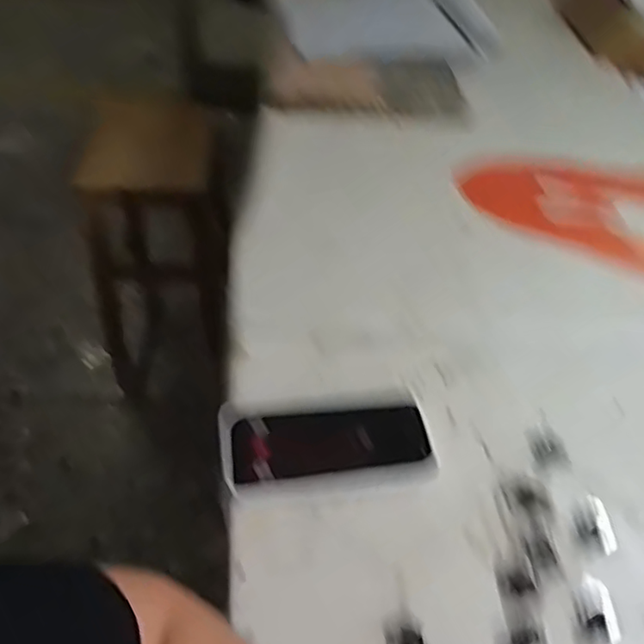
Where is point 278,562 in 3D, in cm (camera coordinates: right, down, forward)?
(-3.1, 17.0, 44.7)

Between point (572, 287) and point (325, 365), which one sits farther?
point (572, 287)

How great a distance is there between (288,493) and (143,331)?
1.089 metres

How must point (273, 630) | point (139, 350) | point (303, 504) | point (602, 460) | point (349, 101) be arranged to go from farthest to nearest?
point (139, 350) > point (349, 101) > point (602, 460) > point (303, 504) > point (273, 630)

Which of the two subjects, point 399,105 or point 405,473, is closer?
point 405,473

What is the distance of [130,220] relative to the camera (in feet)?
4.333

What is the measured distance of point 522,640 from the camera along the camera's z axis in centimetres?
42.3

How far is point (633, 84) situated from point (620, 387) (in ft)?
2.324

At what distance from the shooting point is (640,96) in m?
1.031

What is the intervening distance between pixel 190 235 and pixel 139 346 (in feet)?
1.072

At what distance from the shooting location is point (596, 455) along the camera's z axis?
525mm

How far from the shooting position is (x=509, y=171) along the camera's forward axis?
85.4cm

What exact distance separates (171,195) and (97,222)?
6.83 inches

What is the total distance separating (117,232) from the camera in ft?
4.409

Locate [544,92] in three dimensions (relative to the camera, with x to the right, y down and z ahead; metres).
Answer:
(0.366, -0.378, 1.044)

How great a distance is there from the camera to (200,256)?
137.5 centimetres

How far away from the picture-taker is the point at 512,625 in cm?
42.8

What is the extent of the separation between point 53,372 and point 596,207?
1.185m

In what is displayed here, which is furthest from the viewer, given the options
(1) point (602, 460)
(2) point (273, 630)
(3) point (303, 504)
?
(1) point (602, 460)

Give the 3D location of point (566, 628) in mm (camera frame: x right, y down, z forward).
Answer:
(166, 208, 430)

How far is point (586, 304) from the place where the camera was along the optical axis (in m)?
0.637

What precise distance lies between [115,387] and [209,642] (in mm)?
1159

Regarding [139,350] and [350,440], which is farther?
[139,350]
